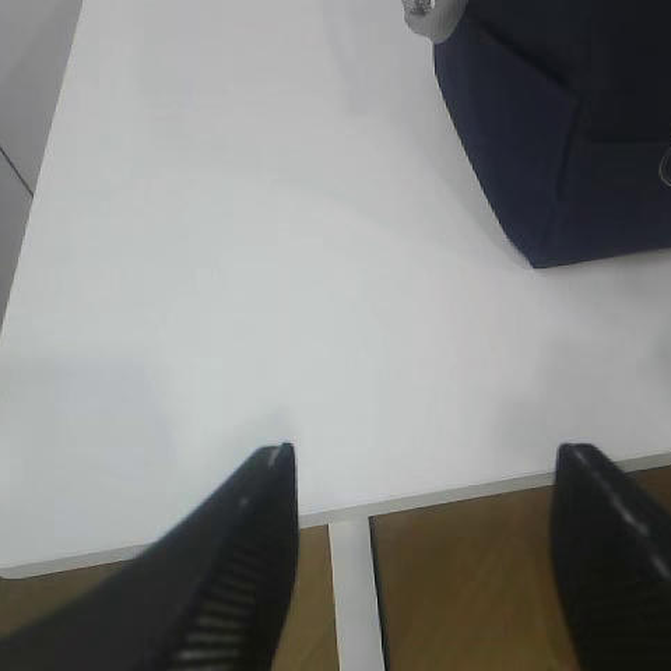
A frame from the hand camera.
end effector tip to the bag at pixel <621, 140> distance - 31.0 centimeters
